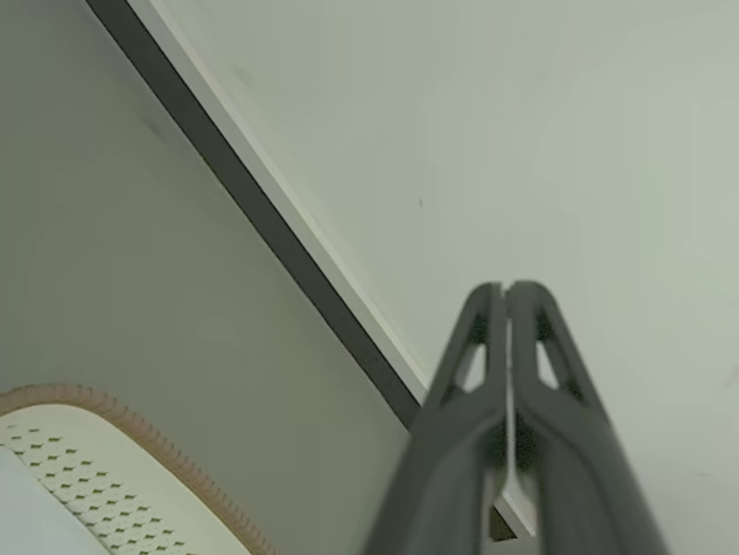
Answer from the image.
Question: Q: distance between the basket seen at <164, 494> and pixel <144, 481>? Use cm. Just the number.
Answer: 1.6

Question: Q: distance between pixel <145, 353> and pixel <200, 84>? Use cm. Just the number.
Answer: 27.2

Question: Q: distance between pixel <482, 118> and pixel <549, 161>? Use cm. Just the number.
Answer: 8.1

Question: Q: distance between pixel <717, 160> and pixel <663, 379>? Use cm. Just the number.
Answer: 29.6

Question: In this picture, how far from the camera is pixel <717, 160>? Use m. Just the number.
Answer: 0.596

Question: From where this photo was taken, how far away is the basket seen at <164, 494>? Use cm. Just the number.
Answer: 47.2

